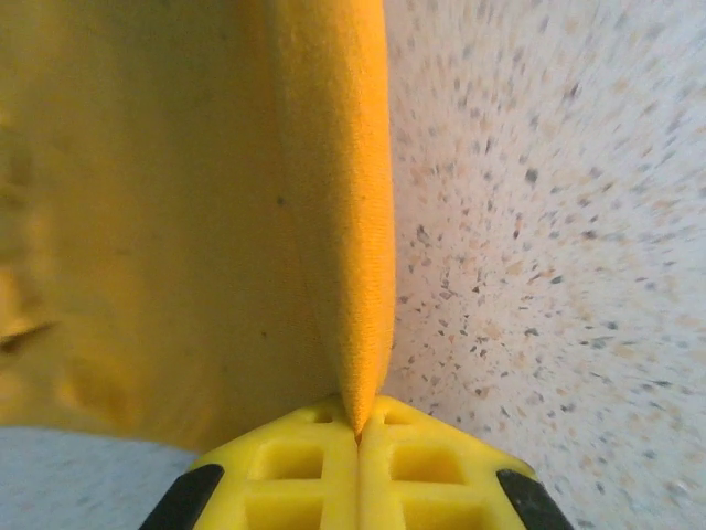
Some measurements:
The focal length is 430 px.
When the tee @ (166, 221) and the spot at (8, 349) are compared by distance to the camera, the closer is the tee @ (166, 221).
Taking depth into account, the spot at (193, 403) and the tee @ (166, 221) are 79mm apart.
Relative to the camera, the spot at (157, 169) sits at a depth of 177mm.
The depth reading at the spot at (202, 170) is 168mm.
